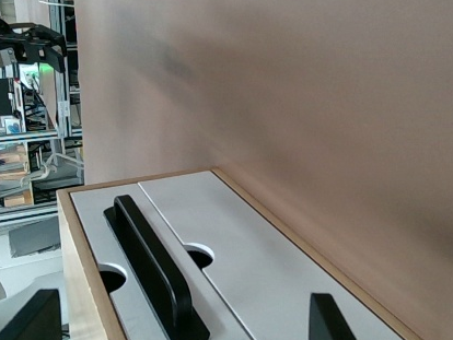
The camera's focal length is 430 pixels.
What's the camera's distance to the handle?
34.9 centimetres
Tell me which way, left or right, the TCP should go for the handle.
left
